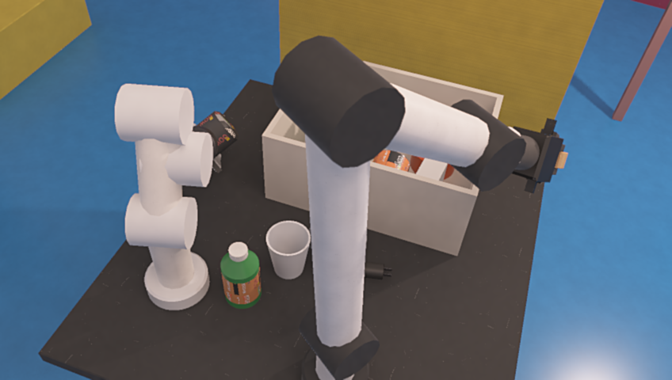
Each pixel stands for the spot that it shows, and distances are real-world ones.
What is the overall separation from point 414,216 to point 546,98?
0.607 m

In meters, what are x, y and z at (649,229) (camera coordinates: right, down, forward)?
(1.190, 0.149, 2.248)

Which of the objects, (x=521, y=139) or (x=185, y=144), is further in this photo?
(x=185, y=144)

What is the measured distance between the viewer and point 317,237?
0.636 metres

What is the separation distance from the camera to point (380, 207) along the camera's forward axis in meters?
1.111

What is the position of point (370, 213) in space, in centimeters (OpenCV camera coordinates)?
(6.6, 4.5, 113.4)

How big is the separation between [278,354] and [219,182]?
413mm

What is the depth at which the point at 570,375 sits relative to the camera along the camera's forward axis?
1821mm

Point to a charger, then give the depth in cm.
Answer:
(376, 271), 107.0 cm

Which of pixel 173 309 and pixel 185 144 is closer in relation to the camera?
pixel 185 144

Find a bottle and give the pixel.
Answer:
(241, 276)

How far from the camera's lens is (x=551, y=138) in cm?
82.9

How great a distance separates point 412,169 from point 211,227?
445 mm

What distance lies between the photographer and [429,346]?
3.279 feet

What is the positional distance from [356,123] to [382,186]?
1.955 feet

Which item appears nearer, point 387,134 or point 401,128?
point 387,134

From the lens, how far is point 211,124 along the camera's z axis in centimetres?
116.3

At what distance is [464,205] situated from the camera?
3.392 ft

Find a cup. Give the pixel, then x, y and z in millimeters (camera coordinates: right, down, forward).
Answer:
(288,243), at (-87, 98, 1090)

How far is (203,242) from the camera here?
3.691 ft
